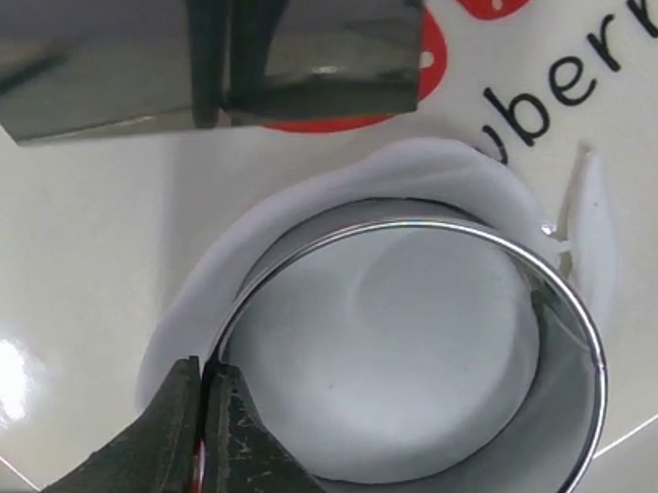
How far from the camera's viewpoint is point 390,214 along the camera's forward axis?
0.159 m

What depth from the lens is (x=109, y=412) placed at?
7.06 inches

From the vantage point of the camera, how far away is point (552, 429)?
167 mm

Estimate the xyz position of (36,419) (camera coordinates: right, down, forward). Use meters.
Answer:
(-0.080, 0.047, 0.179)

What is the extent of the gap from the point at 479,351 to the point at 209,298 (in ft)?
0.216

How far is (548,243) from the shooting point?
6.74 inches

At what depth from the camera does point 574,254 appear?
173 mm

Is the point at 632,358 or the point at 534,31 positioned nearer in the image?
the point at 534,31

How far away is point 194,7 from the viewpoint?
0.155 m

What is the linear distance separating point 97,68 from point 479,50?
0.280 feet

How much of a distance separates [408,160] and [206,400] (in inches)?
2.94

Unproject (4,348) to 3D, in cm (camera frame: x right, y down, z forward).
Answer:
(-8.6, 2.7, 17.4)

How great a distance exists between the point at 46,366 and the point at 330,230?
3.33 inches

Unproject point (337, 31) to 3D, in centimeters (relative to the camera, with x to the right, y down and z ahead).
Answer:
(0.1, -4.7, 15.8)

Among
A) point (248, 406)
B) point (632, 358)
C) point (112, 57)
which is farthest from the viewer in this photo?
point (632, 358)

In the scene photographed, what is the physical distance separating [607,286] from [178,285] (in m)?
0.103

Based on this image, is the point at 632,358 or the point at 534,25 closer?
the point at 534,25

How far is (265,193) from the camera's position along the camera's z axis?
0.166m

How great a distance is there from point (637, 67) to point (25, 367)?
16.3 centimetres

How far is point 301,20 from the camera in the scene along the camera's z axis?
15.7cm

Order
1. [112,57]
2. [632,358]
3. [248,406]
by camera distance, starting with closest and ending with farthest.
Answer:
[248,406], [112,57], [632,358]

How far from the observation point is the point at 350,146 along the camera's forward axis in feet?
0.538
